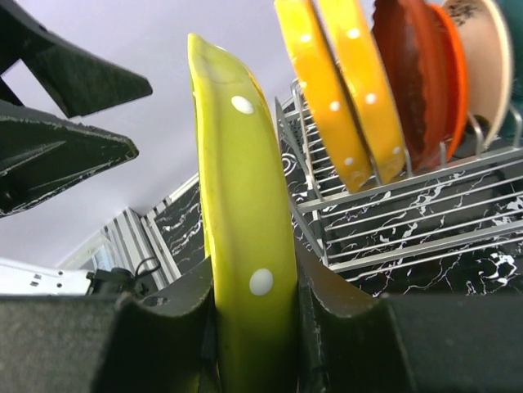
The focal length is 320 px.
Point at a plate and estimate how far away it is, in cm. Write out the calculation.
Pixel: (320, 79)
Endpoints: (306, 99), (342, 86)
Apparent size = √((342 - 306)² + (99 - 86)²) = 38 px
Actual size ≈ 2.8 cm
Depth = focal length × actual size / apparent size = 320 × 2.8 / 38 = 23.6 cm
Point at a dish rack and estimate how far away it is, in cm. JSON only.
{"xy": [335, 221], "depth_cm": 54.0}
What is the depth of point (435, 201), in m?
0.487
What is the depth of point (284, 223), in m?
0.090
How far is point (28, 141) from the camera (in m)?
0.168
